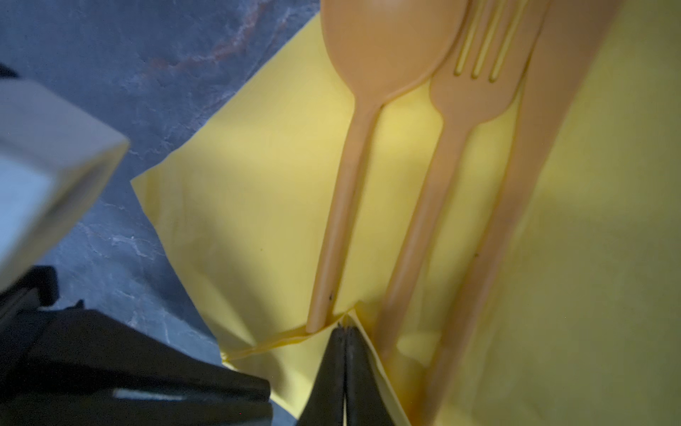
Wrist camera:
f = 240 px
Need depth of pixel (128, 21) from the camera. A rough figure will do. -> 13 centimeters
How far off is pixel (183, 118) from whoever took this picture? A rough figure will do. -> 12 centimeters
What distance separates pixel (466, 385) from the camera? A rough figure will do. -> 8 centimeters
